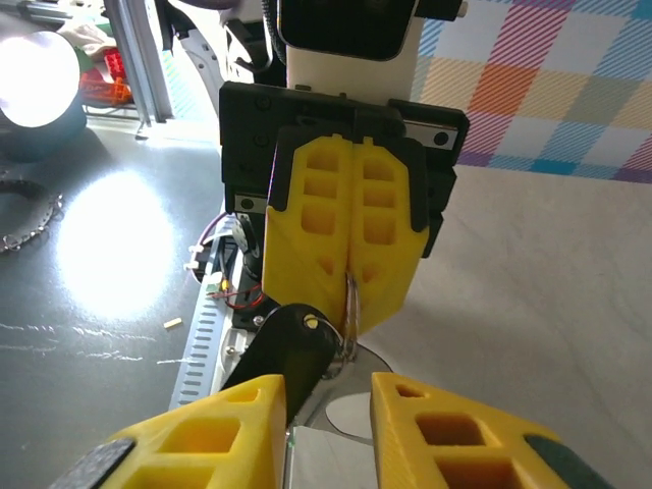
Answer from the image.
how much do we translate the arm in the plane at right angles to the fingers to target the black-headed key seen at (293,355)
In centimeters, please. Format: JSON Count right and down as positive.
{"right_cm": -0.9, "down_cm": 0.0}

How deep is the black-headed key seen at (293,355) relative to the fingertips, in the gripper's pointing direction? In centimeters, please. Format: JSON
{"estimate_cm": 1.4}

